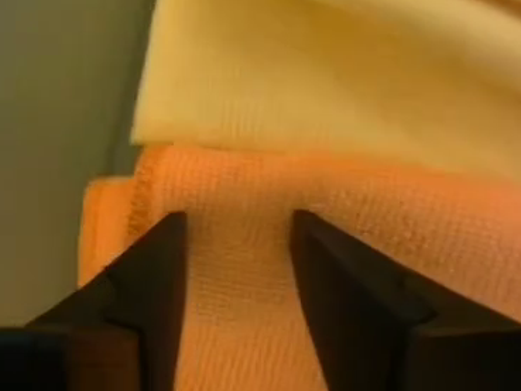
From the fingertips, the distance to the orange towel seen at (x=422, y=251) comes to 0.04 m.
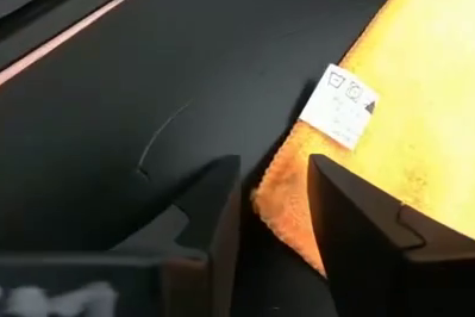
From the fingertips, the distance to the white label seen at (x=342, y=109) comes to 0.03 m.
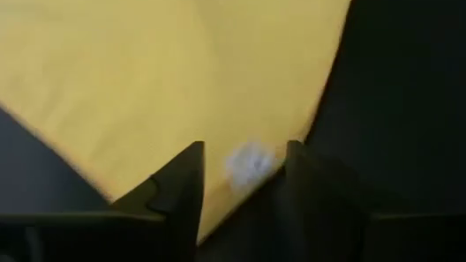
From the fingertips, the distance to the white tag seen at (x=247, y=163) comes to 0.04 m.
